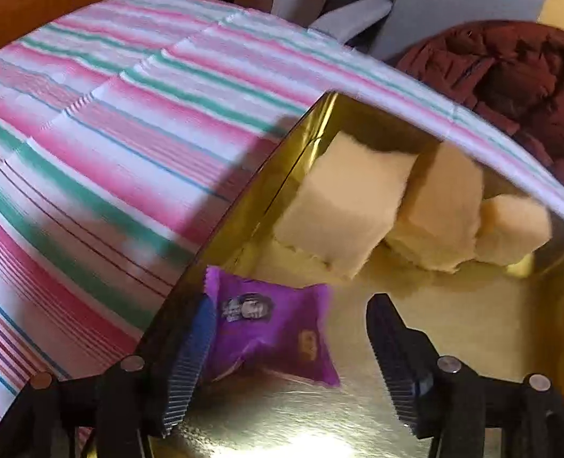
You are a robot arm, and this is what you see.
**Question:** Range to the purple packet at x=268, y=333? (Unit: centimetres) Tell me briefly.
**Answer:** Somewhere near 13.1 cm.

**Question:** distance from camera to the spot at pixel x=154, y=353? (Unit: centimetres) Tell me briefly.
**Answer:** Somewhere near 8.1 cm.

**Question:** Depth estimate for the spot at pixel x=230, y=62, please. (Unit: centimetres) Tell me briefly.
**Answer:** Approximately 31.7 cm.

